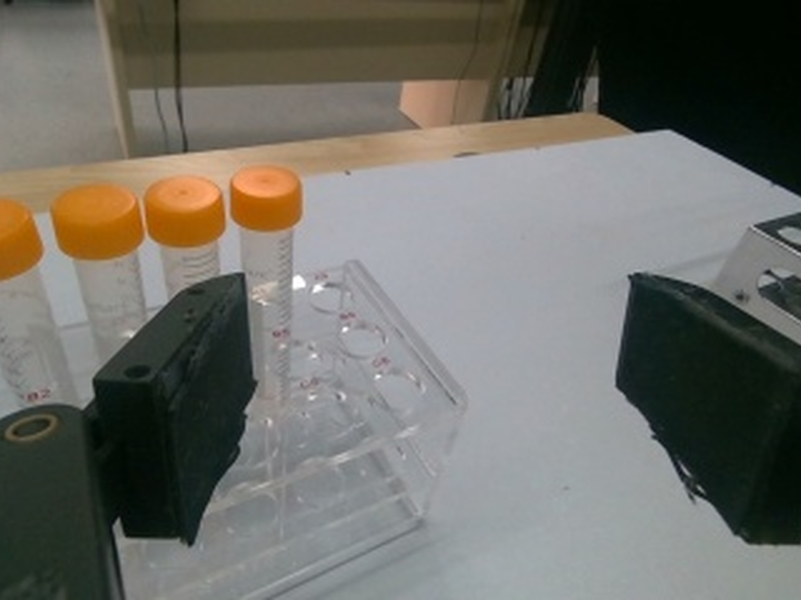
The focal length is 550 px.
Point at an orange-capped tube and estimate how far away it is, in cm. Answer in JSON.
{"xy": [183, 198], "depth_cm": 14.5}
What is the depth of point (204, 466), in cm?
7.5
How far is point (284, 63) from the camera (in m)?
1.492
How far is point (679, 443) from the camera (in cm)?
8.5
